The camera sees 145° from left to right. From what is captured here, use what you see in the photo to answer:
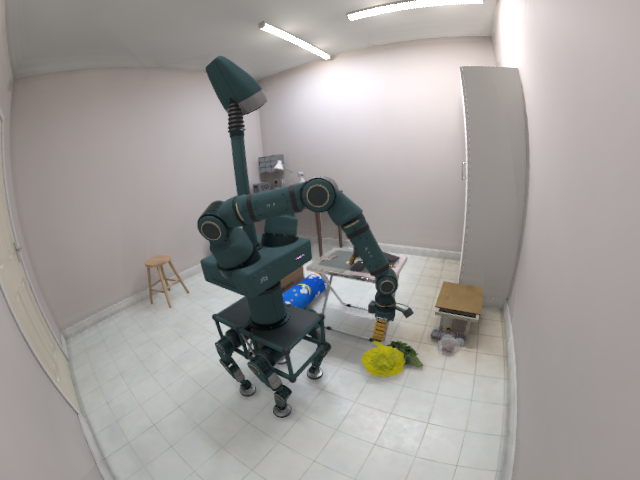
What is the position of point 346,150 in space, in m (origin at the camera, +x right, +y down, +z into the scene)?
(0.325, -1.098, 2.953)

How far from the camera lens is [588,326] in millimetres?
411

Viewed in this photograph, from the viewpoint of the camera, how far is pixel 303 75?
2884mm

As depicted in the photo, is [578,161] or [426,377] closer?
[578,161]

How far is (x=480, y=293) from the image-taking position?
1573mm

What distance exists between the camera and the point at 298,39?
201.9cm

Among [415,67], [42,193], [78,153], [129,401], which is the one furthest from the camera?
[415,67]

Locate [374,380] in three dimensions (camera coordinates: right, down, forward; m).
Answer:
(0.309, 0.796, 1.255)

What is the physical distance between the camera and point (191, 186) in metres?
2.71

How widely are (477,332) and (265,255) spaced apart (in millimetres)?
1547

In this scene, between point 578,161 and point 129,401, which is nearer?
point 578,161

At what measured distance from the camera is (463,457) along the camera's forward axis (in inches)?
26.92

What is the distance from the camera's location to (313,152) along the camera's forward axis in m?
3.20

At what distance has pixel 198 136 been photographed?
8.755 feet

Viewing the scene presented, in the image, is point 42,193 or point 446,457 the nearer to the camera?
point 446,457

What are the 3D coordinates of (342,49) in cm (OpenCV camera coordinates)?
(26.9, -227.5, 240.9)

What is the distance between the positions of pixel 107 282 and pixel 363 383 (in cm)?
251.8

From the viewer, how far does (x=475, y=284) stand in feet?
5.70

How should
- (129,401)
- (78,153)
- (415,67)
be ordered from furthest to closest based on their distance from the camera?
1. (415,67)
2. (78,153)
3. (129,401)

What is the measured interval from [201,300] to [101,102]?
2301 millimetres

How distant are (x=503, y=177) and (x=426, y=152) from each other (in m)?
1.18

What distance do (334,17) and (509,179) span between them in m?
2.01

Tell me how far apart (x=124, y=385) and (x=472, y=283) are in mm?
2686
